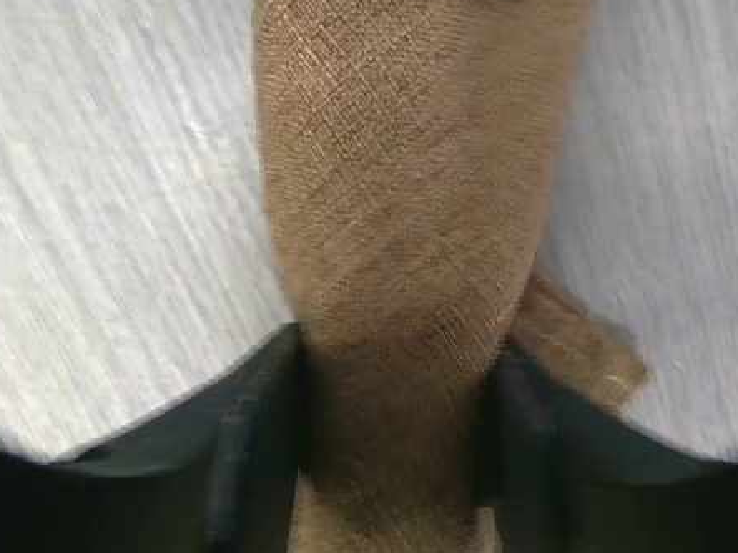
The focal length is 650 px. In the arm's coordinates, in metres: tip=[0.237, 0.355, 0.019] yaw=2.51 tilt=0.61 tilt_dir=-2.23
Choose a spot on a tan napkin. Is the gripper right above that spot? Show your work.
Tan napkin: pixel (413, 87)
Where the gripper would land: (394, 343)
Gap right in the image ≈ 0.003 m
Gap up in the image ≈ 0.057 m
Image right, in the arm's axes = (cos(yaw), sin(yaw)) = (cos(2.51), sin(2.51)) = (-0.807, 0.590)
Image up, in the arm's axes = (-sin(yaw), cos(yaw)) = (-0.590, -0.807)
Move = gap right × image right + gap up × image up = 0.003 × (-0.807, 0.590) + 0.057 × (-0.590, -0.807) = (-0.036, -0.044) m
Goal = tip + move = (0.237, 0.355) + (-0.036, -0.044) = (0.201, 0.311) m
Length of the move = √((-0.036)² + (-0.044)²) = 0.057 m
Lined up (within 0.02 m)? 0.057 ≥ 0.02, so no
